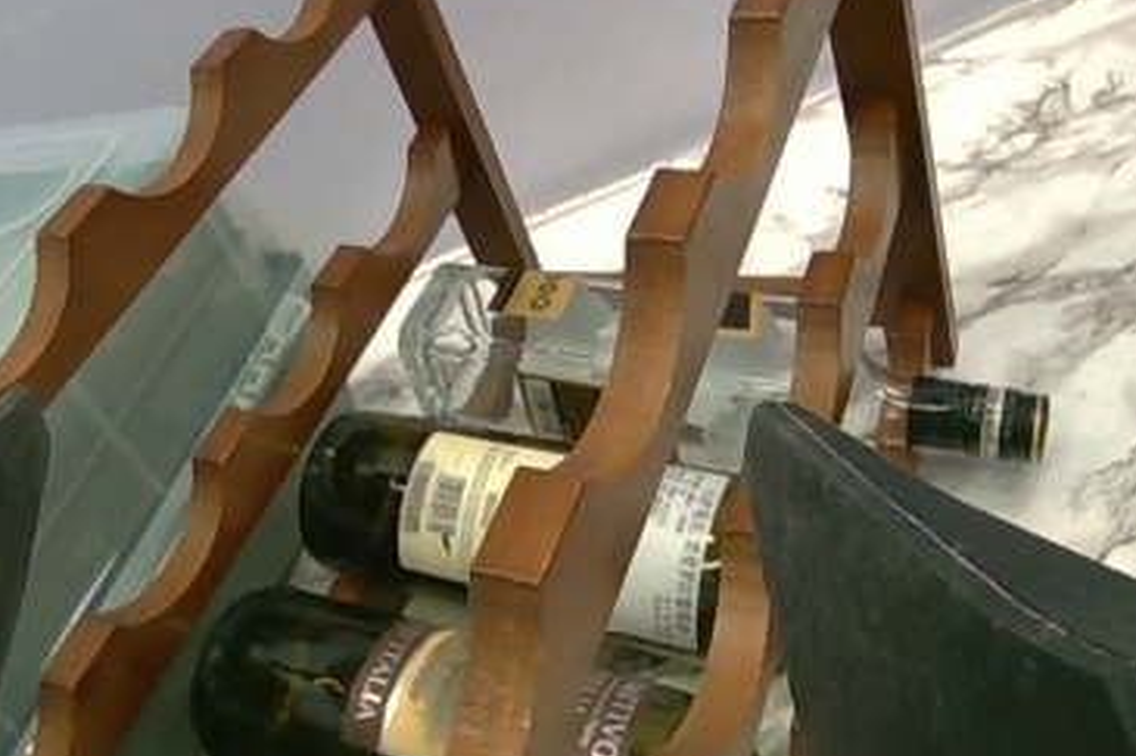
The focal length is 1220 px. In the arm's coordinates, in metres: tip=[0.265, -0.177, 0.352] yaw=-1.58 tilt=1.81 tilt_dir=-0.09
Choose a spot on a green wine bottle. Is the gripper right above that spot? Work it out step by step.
Green wine bottle: pixel (319, 695)
Where the gripper would land: below the picture
Gap right in the picture ~ -0.123 m
Gap up in the picture ~ 0.154 m
Picture right, in the arm's axes = (cos(yaw), sin(yaw)) = (cos(-1.58), sin(-1.58)) = (-0.009, -1.000)
Picture up, in the arm's axes = (-sin(yaw), cos(yaw)) = (1.000, -0.009)
Move = gap right * picture right + gap up * picture up = -0.123 * (-0.009, -1.000) + 0.154 * (1.000, -0.009) = (0.155, 0.122) m
Target = tip + move = (0.265, -0.177) + (0.155, 0.122) = (0.420, -0.055) m
Distance to move = sqrt(0.155**2 + 0.122**2) = 0.197 m
Lined up (within 0.02 m)? 0.197 >= 0.02, so no
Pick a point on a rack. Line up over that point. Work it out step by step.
Rack: pixel (558, 539)
Where the gripper would land: below the picture
Gap right in the picture ~ 0.004 m
Gap up in the picture ~ 0.044 m
Picture right, in the arm's axes = (cos(yaw), sin(yaw)) = (cos(-1.58), sin(-1.58)) = (-0.009, -1.000)
Picture up, in the arm's axes = (-sin(yaw), cos(yaw)) = (1.000, -0.009)
Move = gap right * picture right + gap up * picture up = 0.004 * (-0.009, -1.000) + 0.044 * (1.000, -0.009) = (0.044, -0.004) m
Target = tip + move = (0.265, -0.177) + (0.044, -0.004) = (0.309, -0.181) m
Distance to move = sqrt(0.044**2 + (-0.004)**2) = 0.044 m
Lined up before moving (within 0.02 m)? 0.044 >= 0.02, so no
